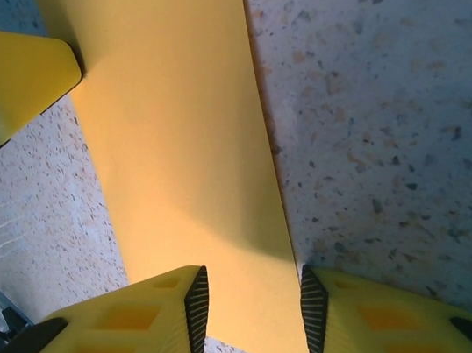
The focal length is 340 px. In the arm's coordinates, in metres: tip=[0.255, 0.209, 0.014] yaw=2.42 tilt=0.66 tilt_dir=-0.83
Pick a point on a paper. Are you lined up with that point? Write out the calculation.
Paper: pixel (170, 134)
Where the gripper would land if lowered straight down: (273, 265)
Gap right in the image ≈ -0.039 m
Gap up in the image ≈ 0.032 m
Image right, in the arm's axes = (cos(yaw), sin(yaw)) = (cos(2.42), sin(2.42)) = (-0.751, 0.661)
Image up, in the arm's axes = (-sin(yaw), cos(yaw)) = (-0.661, -0.751)
Move = gap right × image right + gap up × image up = -0.039 × (-0.751, 0.661) + 0.032 × (-0.661, -0.751) = (0.008, -0.050) m
Goal = tip + move = (0.255, 0.209) + (0.008, -0.050) = (0.263, 0.159) m
Length of the move = √(0.008² + (-0.050)²) = 0.051 m
Lined up (within 0.02 m)? 0.051 ≥ 0.02, so no
